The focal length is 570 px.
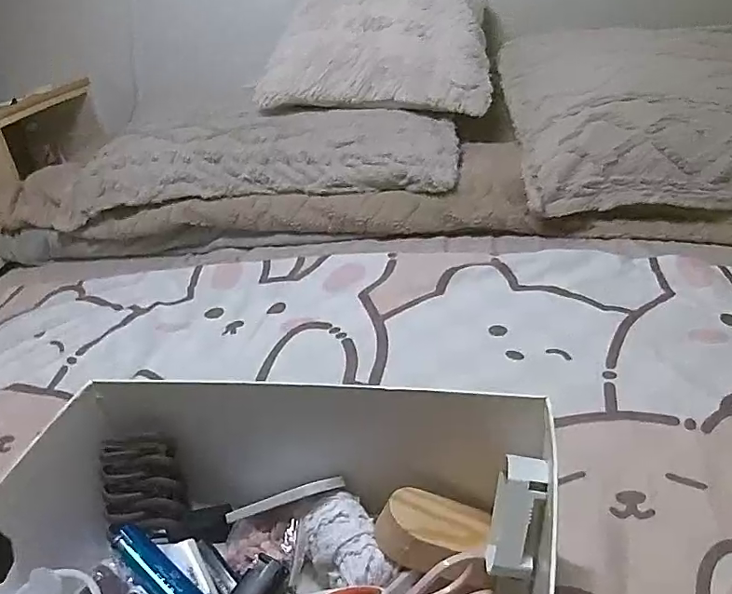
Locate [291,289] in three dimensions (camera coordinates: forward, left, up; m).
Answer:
(0.697, 0.090, 0.010)

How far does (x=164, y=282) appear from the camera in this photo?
2.569 feet

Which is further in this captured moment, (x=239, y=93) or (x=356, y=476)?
(x=239, y=93)

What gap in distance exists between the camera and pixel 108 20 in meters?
1.160

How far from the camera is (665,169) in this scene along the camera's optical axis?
71.6 cm

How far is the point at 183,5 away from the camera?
1.129m

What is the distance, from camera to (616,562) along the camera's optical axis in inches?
12.41

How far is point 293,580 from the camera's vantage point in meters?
0.300

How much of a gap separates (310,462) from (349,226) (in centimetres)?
51.8

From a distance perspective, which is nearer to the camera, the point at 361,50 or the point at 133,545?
the point at 133,545

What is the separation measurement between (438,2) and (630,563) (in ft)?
3.003

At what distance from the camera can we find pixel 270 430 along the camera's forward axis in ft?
1.125

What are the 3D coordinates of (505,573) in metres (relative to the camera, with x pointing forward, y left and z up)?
(0.259, -0.075, -0.132)

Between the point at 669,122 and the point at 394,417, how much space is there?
68.2cm

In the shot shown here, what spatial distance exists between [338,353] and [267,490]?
8.74 inches

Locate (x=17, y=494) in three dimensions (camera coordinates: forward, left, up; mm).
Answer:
(289, 212, -114)

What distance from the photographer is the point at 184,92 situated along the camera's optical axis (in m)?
1.234

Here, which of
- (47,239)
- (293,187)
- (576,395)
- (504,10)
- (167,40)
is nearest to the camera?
(576,395)

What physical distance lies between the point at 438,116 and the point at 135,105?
75.9 centimetres

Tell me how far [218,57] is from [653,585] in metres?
1.238

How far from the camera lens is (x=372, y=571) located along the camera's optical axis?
288 millimetres

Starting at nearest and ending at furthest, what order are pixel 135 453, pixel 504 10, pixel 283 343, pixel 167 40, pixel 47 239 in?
pixel 135 453 < pixel 283 343 < pixel 47 239 < pixel 504 10 < pixel 167 40
